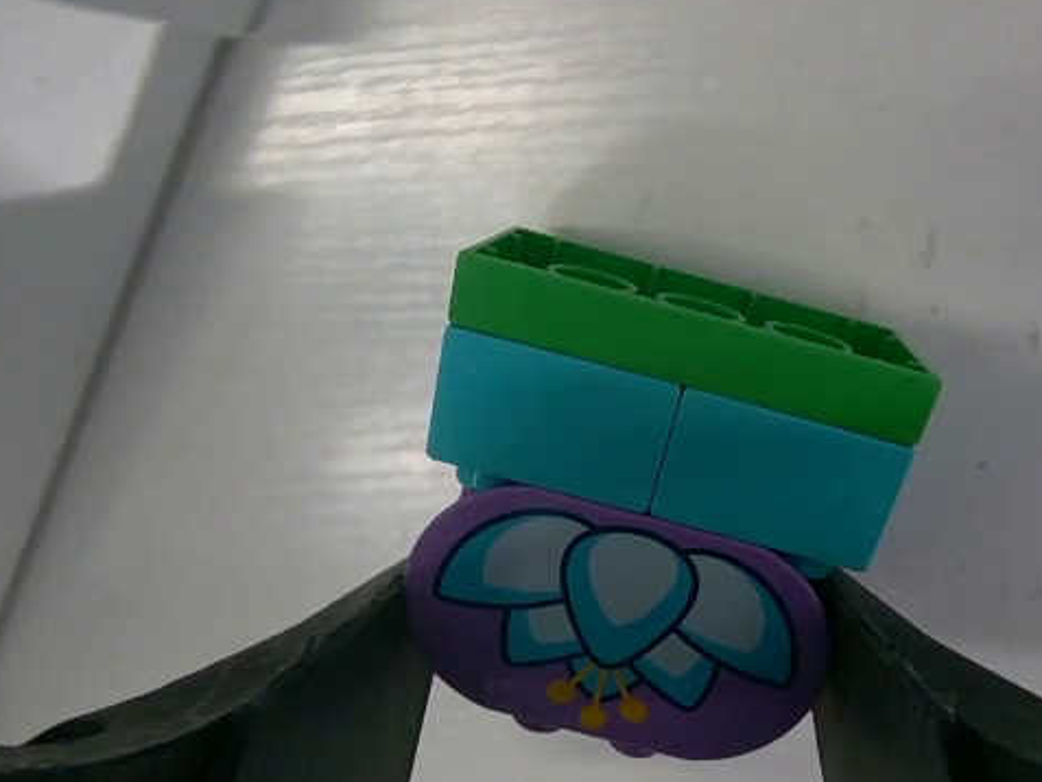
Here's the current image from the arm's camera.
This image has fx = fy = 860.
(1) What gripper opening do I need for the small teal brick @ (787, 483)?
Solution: about 1.8 centimetres
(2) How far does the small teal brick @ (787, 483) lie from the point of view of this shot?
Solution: about 11.4 centimetres
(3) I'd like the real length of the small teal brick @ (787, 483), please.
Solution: about 3.1 centimetres
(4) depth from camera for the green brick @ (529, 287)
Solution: about 10.8 centimetres
